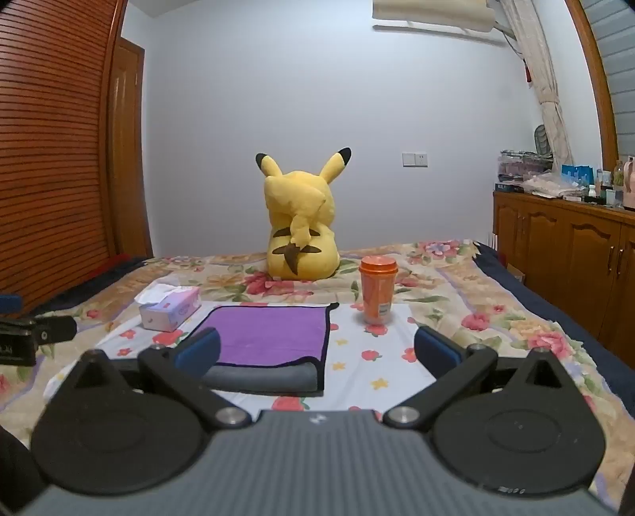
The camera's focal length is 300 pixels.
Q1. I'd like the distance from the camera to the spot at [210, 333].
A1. About 11.4 centimetres

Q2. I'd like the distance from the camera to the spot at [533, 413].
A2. About 4.5 centimetres

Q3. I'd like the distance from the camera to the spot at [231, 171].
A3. About 189.9 centimetres

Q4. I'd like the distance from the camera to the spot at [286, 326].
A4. About 61.4 centimetres

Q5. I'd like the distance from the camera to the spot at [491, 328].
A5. About 57.3 centimetres

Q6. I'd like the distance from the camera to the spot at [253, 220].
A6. About 198.6 centimetres

